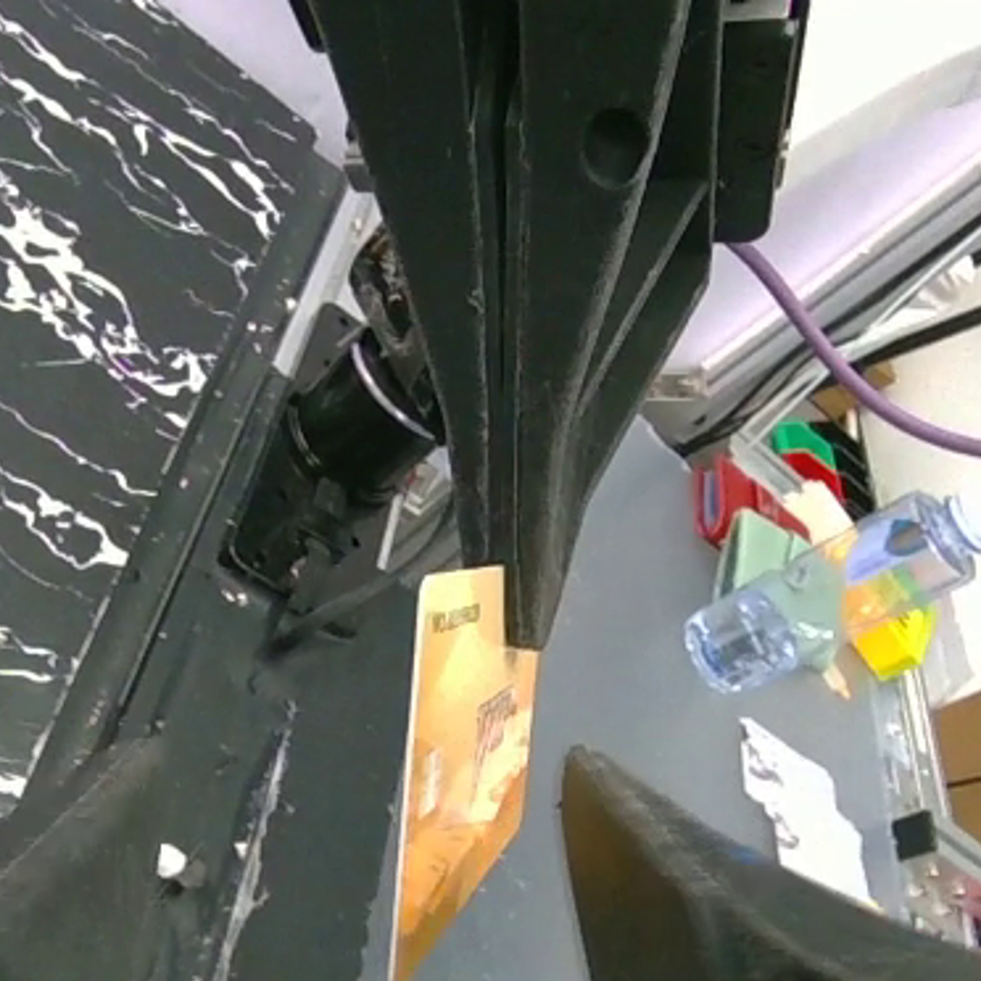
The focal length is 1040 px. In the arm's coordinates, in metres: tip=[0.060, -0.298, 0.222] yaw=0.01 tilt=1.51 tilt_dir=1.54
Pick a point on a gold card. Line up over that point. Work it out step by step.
Gold card: at (473, 686)
Where the gripper would land: (360, 767)
Gap right in the picture ≈ 0.010 m
Gap up in the picture ≈ 0.011 m
Picture right, in the arm's axes = (cos(yaw), sin(yaw)) = (cos(0.01), sin(0.01)) = (1.000, 0.010)
Picture up, in the arm's axes = (-sin(yaw), cos(yaw)) = (-0.010, 1.000)
Move = gap right × picture right + gap up × picture up = 0.010 × (1.000, 0.010) + 0.011 × (-0.010, 1.000) = (0.010, 0.011) m
New position = tip + move = (0.060, -0.298) + (0.010, 0.011) = (0.070, -0.287) m
Length of the move = √(0.010² + 0.011²) = 0.015 m
Lined up before the move (within 0.02 m)? 0.015 < 0.02, so yes
